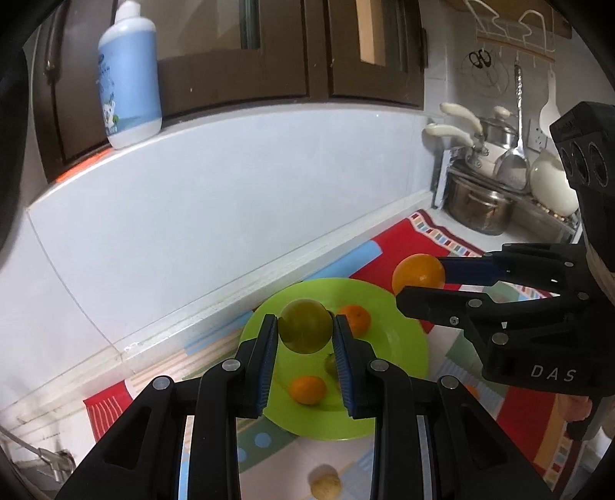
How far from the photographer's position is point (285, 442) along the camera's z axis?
18.2 cm

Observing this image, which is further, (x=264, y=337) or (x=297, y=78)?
(x=297, y=78)

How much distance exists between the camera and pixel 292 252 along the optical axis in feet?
1.080

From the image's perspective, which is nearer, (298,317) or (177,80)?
(298,317)

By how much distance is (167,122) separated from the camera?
194 mm

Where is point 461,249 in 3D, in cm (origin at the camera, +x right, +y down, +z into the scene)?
(32.5, -2.4, 41.1)

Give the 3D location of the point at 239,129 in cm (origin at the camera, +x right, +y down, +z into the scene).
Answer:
(-6.4, -12.9, 19.9)

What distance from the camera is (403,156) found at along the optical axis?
0.398m

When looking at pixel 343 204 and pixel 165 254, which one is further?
pixel 343 204

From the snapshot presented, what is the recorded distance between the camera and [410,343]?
0.816 feet

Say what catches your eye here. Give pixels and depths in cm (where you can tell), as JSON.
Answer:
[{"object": "blue bottle", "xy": [129, 77]}, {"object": "brownish fruit", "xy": [326, 487]}, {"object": "green round fruit", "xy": [305, 326], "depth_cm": 11.1}, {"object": "lime-green plate", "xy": [408, 346], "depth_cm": 24.7}]

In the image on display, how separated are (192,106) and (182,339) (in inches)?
10.96

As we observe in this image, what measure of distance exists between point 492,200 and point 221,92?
0.558 m

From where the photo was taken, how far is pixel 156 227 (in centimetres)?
19.2

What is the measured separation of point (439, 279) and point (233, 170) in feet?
0.674

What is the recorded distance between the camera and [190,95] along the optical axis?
7.75 inches

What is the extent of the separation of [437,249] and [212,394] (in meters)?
0.462

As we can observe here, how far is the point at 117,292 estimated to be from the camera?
7.36 inches
